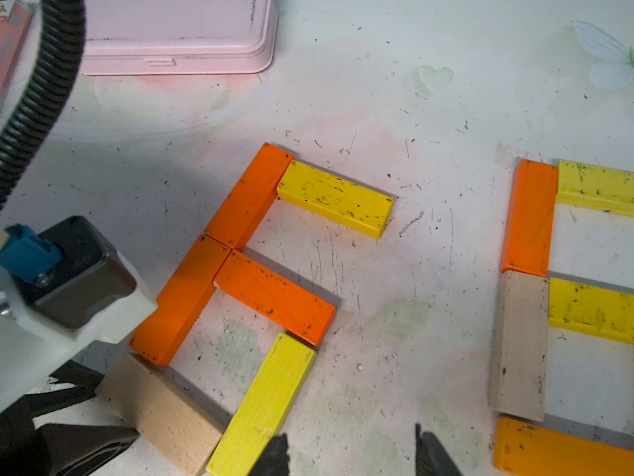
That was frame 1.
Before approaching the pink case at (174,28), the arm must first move 16.4 centimeters left and 12.9 centimeters up.
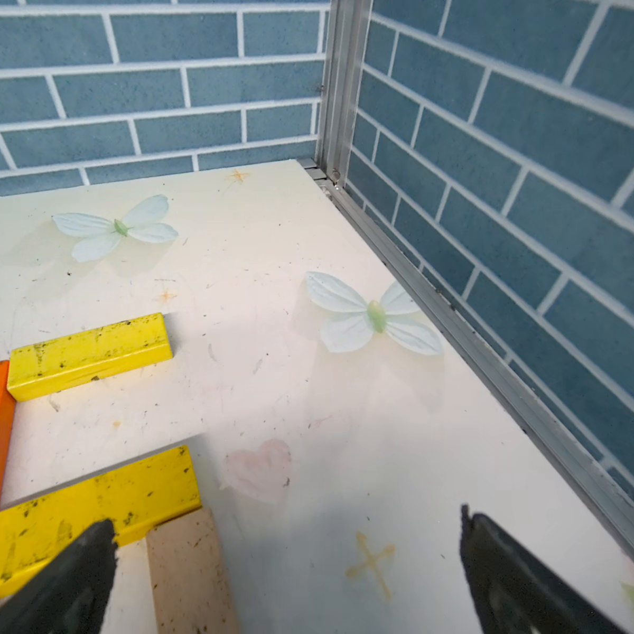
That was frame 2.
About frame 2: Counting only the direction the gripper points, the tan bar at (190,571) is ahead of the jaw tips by 2.8 centimeters.
